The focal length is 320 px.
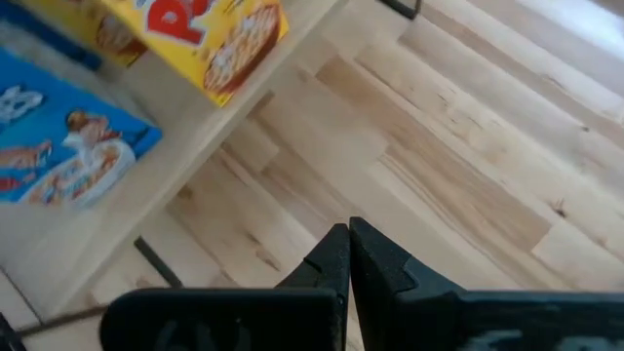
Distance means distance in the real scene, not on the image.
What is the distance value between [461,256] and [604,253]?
0.421 feet

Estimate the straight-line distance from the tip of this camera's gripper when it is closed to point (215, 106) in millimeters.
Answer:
145

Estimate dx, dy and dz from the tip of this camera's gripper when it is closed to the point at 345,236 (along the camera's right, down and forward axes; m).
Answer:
(-0.003, -0.002, -0.022)

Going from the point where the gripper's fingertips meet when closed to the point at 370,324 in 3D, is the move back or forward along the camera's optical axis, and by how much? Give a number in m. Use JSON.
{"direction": "back", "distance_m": 0.033}

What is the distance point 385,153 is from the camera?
34.0 centimetres

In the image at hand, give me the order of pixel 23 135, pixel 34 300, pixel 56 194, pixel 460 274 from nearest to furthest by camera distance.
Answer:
pixel 23 135 → pixel 56 194 → pixel 34 300 → pixel 460 274

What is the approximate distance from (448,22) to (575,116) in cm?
16.5

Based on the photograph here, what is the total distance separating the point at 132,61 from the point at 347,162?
8.46 inches

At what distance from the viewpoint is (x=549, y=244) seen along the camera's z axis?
0.990 ft

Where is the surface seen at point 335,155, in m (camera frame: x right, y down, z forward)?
(0.020, -0.022, 0.348)

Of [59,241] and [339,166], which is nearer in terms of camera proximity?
[59,241]

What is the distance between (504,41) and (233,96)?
12.08 inches

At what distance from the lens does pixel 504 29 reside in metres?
0.345

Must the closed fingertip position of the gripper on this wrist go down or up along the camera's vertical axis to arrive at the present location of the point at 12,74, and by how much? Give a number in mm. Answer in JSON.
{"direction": "up", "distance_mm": 59}

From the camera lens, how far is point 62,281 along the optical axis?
20.5 centimetres

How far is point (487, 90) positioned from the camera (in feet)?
1.104

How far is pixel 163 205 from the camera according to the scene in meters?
0.211

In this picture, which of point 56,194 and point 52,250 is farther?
point 52,250

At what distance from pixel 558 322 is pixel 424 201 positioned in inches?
11.92

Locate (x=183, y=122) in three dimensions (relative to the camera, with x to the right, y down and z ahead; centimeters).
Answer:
(-9.1, -3.6, 21.3)

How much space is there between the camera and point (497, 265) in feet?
1.002

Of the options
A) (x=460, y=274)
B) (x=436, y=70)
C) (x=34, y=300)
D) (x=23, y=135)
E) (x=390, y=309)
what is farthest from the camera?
(x=436, y=70)

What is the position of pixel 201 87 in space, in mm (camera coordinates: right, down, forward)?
(-67, -51, 182)

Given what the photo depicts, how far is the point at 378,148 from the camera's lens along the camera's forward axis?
343 millimetres

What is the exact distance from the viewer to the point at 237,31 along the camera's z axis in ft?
0.574

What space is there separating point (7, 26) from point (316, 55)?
280 mm
